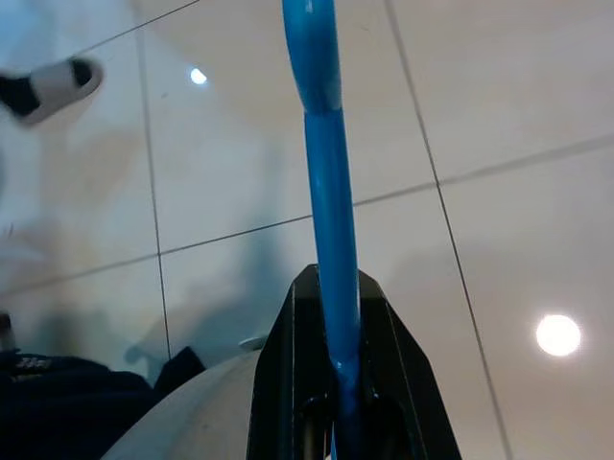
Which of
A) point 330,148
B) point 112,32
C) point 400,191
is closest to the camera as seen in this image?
point 330,148

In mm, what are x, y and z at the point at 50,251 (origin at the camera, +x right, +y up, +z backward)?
(-597, -63, -894)

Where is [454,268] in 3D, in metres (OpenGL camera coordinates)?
(0.236, -0.072, -0.628)

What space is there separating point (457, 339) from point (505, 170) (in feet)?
0.94

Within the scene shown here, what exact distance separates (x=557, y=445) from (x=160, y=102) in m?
0.96

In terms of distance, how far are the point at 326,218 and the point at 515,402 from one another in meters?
0.65

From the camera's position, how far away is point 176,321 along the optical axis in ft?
2.51

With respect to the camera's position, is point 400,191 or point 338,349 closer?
point 338,349

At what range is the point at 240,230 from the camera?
745mm

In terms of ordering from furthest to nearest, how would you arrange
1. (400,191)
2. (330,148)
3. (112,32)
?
(112,32), (400,191), (330,148)

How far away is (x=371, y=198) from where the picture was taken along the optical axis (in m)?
0.68

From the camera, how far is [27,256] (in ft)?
3.00

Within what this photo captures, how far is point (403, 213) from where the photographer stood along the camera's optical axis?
2.173ft

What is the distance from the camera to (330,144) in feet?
0.21

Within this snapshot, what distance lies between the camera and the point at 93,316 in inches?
32.89

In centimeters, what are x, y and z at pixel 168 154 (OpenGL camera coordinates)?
(-30.1, 15.0, -83.5)

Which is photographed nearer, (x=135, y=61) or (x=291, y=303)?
(x=291, y=303)

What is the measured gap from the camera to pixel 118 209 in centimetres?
85.3

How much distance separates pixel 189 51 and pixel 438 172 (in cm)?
60.4

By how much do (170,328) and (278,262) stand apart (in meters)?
0.27

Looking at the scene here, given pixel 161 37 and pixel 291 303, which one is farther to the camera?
pixel 161 37

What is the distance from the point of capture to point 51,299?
0.88 metres

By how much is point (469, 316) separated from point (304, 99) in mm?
627
